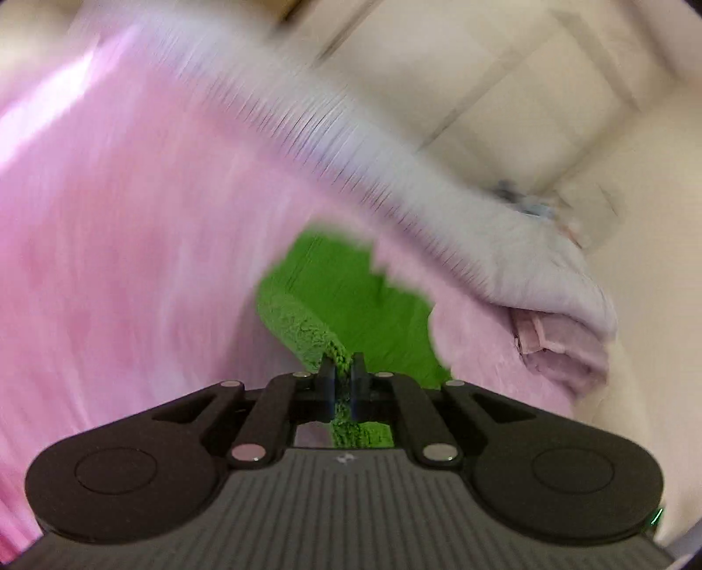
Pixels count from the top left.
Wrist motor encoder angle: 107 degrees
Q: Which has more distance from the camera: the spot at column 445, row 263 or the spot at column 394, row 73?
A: the spot at column 394, row 73
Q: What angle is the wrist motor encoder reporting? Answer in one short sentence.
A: The wrist motor encoder reads 107 degrees.
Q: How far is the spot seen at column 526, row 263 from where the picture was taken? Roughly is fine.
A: 0.89m
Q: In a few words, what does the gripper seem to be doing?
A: Picking up or handling a cloth
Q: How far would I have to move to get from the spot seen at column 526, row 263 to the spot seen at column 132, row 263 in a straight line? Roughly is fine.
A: 0.98m
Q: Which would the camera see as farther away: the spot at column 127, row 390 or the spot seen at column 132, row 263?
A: the spot seen at column 132, row 263
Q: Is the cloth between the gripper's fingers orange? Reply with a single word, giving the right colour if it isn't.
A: Green
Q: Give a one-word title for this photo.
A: Laundry
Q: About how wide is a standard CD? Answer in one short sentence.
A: A standard CD is 12 centimetres across.
